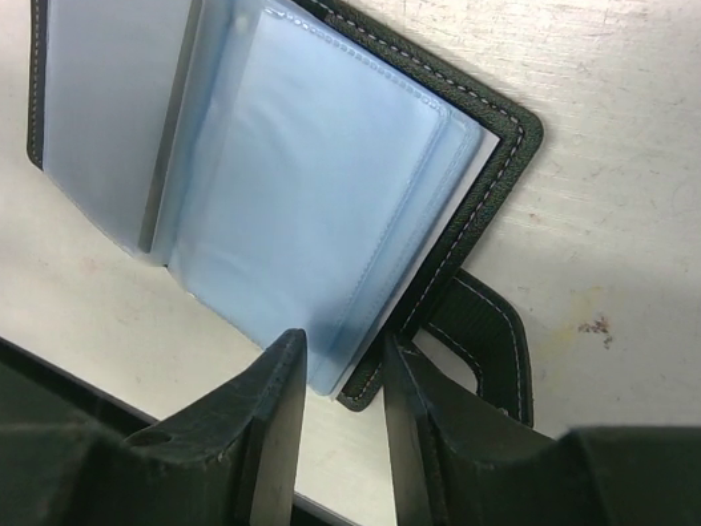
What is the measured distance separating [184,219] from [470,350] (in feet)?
0.314

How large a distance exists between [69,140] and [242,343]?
0.301 feet

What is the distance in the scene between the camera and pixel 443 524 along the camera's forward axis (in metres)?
0.060

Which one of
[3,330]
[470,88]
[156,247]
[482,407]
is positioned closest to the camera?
[482,407]

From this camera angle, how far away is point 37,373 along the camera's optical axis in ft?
0.902

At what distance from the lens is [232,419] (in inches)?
3.25

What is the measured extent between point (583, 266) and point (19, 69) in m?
0.198

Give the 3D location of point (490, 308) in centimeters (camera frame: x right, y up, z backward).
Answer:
(3.5, -1.1, -12.9)

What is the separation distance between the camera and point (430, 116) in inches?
4.51

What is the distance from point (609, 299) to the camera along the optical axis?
0.117 metres

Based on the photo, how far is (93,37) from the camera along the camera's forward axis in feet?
0.512

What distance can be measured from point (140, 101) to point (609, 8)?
124 mm

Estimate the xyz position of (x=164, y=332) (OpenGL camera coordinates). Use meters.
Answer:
(-0.072, -0.027, -0.203)

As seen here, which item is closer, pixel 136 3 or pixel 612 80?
pixel 612 80

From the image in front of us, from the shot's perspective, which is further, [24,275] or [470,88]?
[24,275]

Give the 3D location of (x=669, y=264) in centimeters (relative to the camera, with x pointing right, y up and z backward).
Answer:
(6.7, 0.0, -10.9)

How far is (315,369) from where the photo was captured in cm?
16.0

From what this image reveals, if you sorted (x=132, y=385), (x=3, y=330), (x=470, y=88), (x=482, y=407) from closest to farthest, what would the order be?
(x=482, y=407) < (x=470, y=88) < (x=132, y=385) < (x=3, y=330)

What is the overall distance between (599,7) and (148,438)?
10.9cm

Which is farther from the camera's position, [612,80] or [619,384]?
[619,384]

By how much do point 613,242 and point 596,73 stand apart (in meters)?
0.035

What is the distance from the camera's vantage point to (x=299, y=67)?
0.413 feet

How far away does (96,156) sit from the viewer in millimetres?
174
